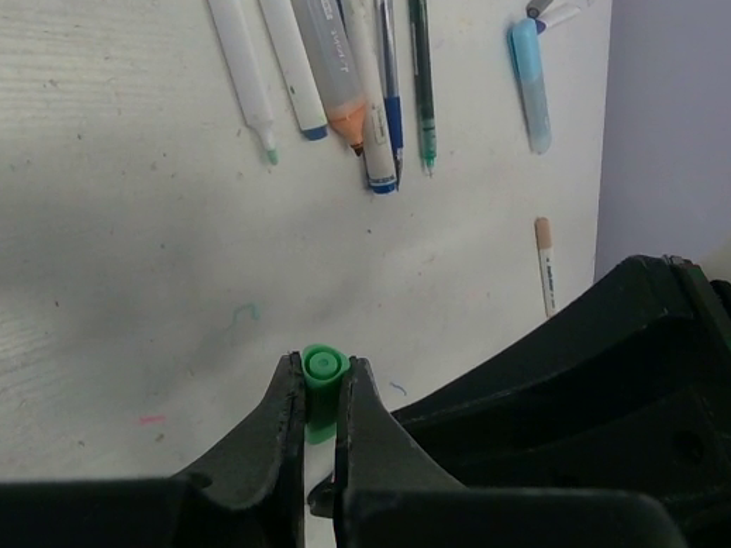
[INFO] shallower of the spot at <703, 111> and the spot at <241, 86>: The spot at <241, 86>.
[INFO] depth of the spot at <711, 300>: 5.5 in.
[INFO] estimated depth of the spot at <351, 24>: 10.6 in.
